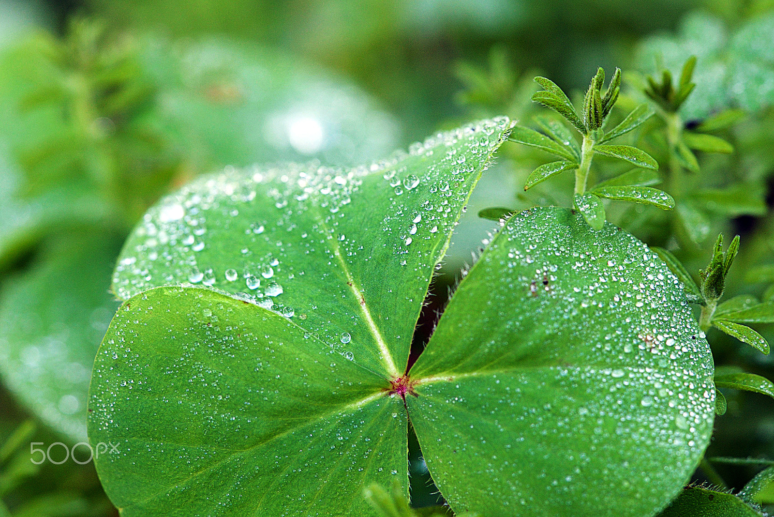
Edge to edge, the green plant sprig at (592, 147) spans 1.2 centimeters.
The green plant sprig at (592, 147) appears at a camera distance of 5.4 centimeters.
